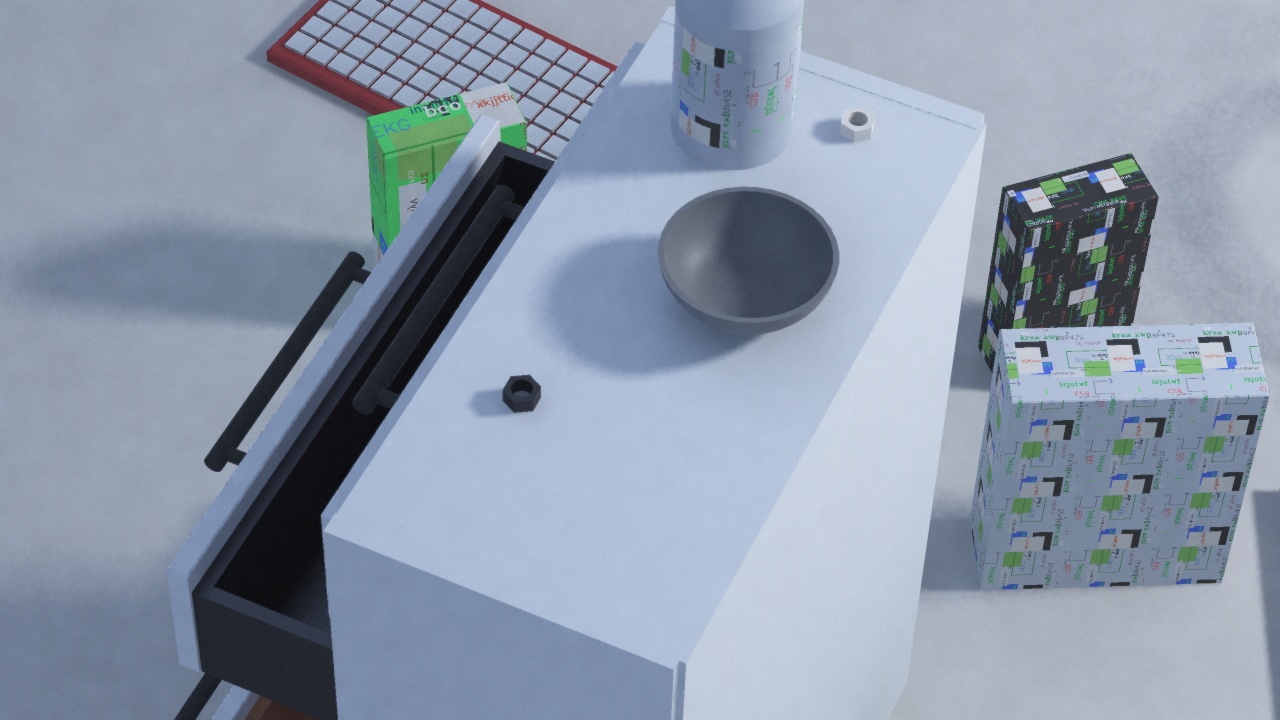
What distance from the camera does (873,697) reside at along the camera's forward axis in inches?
81.92

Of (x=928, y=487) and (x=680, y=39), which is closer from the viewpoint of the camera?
(x=680, y=39)

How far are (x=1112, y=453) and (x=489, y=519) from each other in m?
0.61

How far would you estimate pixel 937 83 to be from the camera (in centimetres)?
251.4

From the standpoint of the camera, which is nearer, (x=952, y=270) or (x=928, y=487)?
(x=952, y=270)

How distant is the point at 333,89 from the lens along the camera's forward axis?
2.49 metres

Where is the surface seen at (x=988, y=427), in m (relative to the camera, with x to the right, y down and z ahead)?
(0.217, 0.042, 2.172)

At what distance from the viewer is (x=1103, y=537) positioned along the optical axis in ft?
7.18

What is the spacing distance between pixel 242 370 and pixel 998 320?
0.50 meters

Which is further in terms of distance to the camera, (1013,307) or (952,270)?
(1013,307)

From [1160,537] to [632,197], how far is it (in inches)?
22.90

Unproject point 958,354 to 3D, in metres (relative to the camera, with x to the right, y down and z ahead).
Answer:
(0.215, -0.004, 2.351)

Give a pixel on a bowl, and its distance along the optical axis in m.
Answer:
(748, 259), 1.723 m

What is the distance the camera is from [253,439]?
2291 mm

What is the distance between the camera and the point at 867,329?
5.581ft

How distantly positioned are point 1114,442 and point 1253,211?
38.8 cm

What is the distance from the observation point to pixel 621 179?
176.1 cm

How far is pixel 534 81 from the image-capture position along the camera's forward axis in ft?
8.15
